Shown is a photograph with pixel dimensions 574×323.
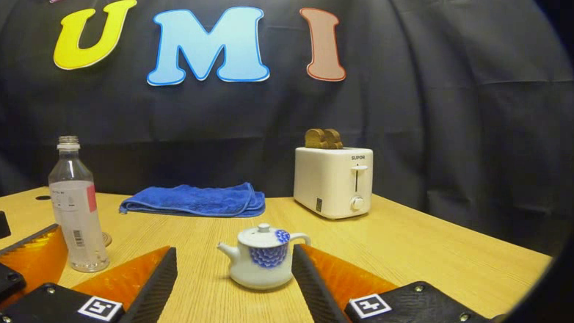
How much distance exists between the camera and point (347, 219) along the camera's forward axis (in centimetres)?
48.1

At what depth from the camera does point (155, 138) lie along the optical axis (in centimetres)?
56.3

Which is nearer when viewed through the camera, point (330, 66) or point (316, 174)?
point (316, 174)

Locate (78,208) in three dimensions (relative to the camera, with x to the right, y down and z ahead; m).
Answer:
(-0.216, 0.063, 0.172)

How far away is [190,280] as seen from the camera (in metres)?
0.236

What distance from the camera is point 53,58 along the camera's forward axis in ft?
1.277

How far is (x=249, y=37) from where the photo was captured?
603 millimetres

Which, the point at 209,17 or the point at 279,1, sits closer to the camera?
the point at 209,17

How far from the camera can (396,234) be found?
1.273 ft

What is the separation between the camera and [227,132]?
0.614 metres

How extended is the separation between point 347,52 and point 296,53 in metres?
0.196

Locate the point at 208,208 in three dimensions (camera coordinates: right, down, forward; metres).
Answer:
(-0.171, 0.121, 0.496)

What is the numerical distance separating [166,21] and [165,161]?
1.626 feet

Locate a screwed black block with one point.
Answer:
(411, 320)

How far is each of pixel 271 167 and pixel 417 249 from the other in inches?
18.19

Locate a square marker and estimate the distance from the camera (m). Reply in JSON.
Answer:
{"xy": [368, 305], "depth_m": 0.072}

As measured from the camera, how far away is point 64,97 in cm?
44.5

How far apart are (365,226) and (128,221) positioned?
48.3 centimetres

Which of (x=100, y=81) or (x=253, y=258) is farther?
(x=100, y=81)
